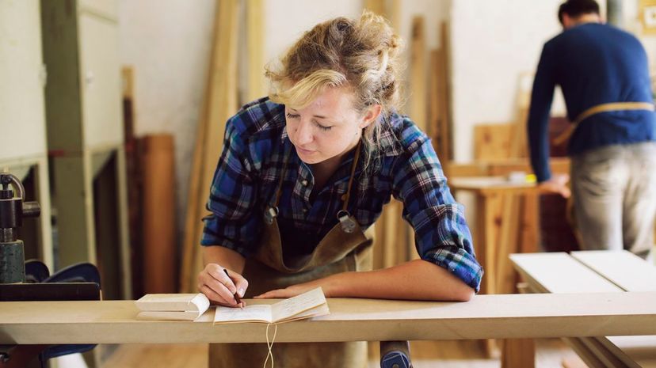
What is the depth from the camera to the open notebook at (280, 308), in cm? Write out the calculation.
Edges: (213, 322), (327, 300)
True size across the line of sight ≈ 27.7 cm
Size in the image = √((327 - 213)² + (322 - 300)²) = 116 px
Focal length ≈ 660 px
Depth = focal length × true size / size in the image = 660 × 27.7 / 116 = 157.6 cm
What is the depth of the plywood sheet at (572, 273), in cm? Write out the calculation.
Edges: (509, 256), (622, 291)
True size across the line of sight ≈ 39.2 cm
Size in the image = √((622 - 509)² + (291 - 256)²) = 118 px
Depth = focal length × true size / size in the image = 660 × 39.2 / 118 = 219.3 cm
